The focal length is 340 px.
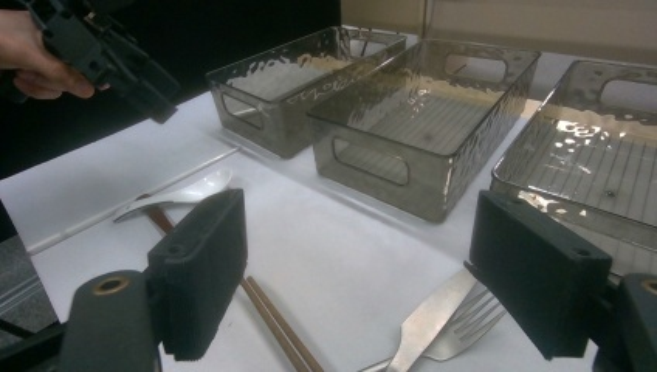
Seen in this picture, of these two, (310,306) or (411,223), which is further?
(411,223)

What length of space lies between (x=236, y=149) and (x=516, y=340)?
361mm

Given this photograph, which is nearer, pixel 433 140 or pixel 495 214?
pixel 495 214

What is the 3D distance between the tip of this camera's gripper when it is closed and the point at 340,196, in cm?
23.8

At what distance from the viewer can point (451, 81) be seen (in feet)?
1.578

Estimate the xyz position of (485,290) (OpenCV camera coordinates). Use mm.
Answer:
(117, 77, 248)

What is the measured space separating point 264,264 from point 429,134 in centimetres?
25.9

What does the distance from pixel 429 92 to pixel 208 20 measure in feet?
1.533

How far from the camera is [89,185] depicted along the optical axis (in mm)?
410

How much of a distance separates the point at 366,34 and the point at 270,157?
28.2 cm

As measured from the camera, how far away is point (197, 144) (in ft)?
1.507

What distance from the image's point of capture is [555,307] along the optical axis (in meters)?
0.071

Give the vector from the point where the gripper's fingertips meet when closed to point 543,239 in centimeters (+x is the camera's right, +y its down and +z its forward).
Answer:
(3.9, 0.5, -3.9)

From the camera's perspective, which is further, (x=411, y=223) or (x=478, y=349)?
(x=411, y=223)

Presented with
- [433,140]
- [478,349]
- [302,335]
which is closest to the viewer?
[478,349]

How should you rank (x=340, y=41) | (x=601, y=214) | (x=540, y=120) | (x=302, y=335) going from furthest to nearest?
1. (x=340, y=41)
2. (x=540, y=120)
3. (x=302, y=335)
4. (x=601, y=214)

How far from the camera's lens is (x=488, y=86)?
455mm

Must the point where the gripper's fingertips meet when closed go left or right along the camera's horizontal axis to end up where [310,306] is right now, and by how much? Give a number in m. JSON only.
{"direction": "left", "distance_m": 0.022}

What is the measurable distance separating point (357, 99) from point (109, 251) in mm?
303

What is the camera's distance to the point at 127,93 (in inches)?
11.79

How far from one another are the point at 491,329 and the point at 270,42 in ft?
2.551

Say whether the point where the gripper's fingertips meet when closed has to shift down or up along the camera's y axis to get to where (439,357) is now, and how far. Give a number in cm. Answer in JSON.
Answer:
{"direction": "down", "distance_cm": 10.4}

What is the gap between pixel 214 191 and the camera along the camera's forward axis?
0.371m

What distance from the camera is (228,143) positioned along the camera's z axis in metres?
0.454

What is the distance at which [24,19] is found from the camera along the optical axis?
27.8cm

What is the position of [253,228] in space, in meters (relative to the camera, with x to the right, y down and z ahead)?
(-0.072, 0.041, 0.328)

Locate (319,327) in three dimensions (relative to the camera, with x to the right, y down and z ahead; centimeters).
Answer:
(-0.6, 10.2, 24.3)
